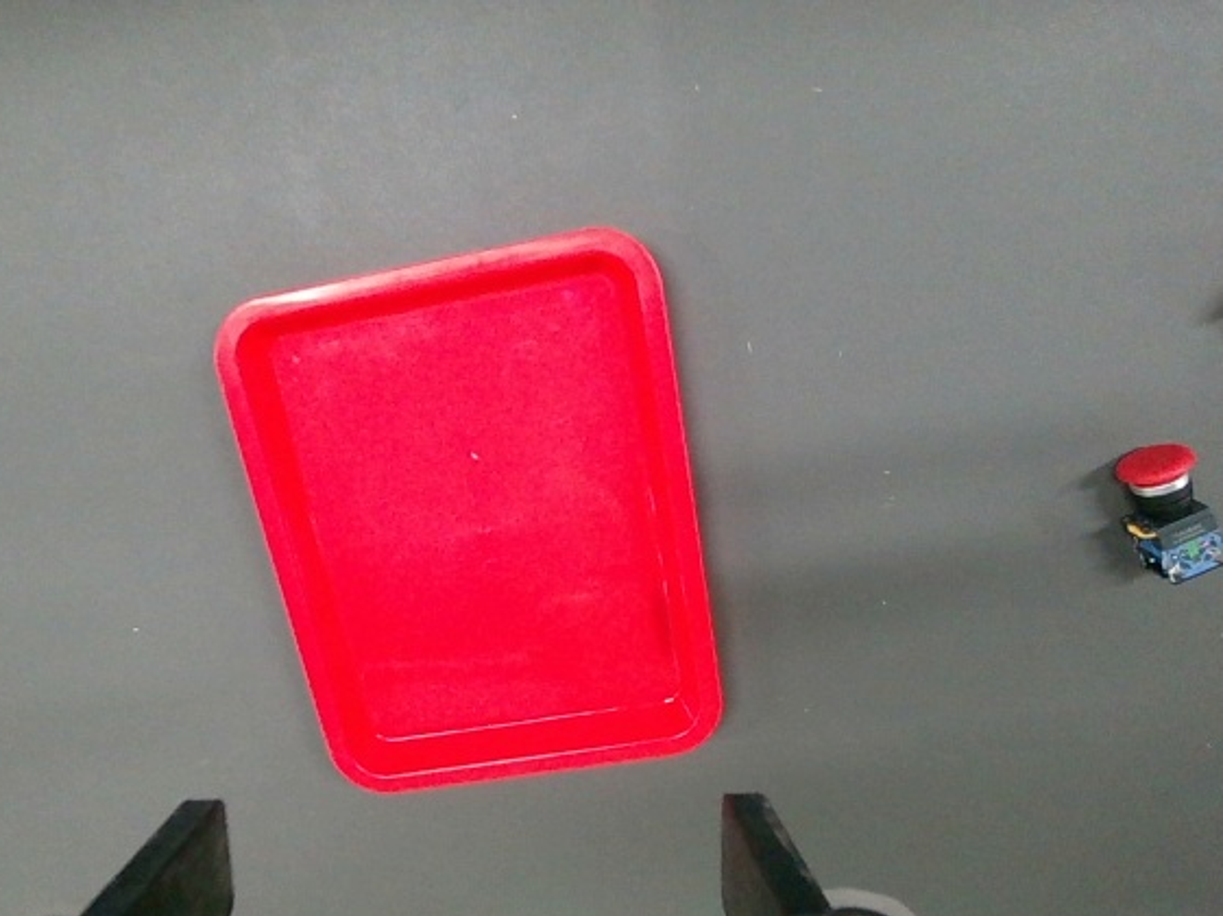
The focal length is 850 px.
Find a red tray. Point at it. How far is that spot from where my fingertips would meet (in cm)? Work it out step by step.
Where the fingertips would meet: at (479, 852), depth ≈ 16.4 cm
Red tray: at (461, 435), depth ≈ 52.5 cm
Forward = object depth − fingertip depth = 52.5 − 16.4 = 36.1 cm
Right of the fingertips ≈ -3.4 cm
Down from the fingertips ≈ -12.3 cm
Distance = √(forward² + right² + down²) = √(36.1² + (-3.4)² + (-12.3)²) = 38.3 cm
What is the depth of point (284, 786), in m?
0.61
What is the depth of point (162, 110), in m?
0.48
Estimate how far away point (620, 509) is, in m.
0.53
